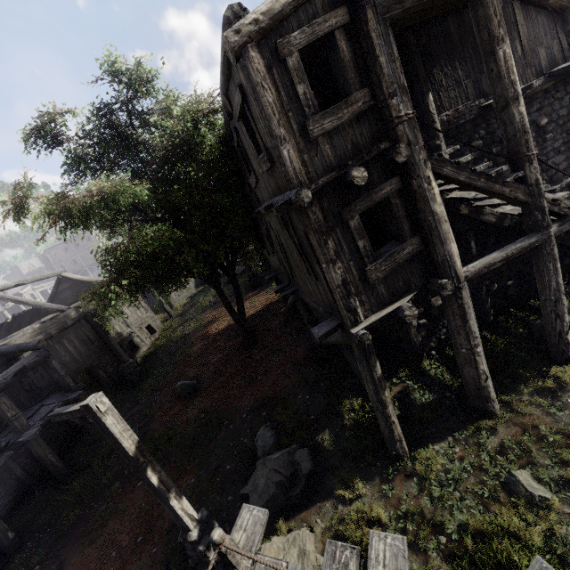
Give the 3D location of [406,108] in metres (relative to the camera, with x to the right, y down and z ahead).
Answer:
(2.13, -3.10, 4.99)

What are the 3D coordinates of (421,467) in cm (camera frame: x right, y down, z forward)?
(298, 397, 622)

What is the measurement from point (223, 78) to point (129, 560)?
11.9m

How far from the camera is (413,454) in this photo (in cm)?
648

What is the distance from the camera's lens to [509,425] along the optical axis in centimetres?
625

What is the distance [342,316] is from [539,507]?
461cm

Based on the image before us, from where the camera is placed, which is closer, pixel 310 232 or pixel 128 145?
pixel 310 232

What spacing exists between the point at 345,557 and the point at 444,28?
36.3 ft

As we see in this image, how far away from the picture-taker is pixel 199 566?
20.0 feet

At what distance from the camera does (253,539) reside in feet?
14.7

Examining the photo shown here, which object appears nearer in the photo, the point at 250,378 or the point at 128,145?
the point at 128,145

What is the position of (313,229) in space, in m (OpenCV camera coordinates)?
(0.53, -1.02, 5.21)

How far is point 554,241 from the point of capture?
20.0ft

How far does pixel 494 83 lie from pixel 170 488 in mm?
10199

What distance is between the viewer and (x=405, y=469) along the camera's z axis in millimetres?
6340

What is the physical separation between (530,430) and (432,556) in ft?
10.7

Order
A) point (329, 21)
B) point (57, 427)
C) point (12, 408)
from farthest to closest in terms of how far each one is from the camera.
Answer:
point (57, 427)
point (12, 408)
point (329, 21)

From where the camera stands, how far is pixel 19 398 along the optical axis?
1302 cm

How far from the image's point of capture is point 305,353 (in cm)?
1144

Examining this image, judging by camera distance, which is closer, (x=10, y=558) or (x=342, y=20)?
(x=342, y=20)

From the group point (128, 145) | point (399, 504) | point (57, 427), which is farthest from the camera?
point (57, 427)

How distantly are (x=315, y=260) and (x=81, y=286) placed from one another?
23.3 metres

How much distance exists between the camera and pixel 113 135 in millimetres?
9273
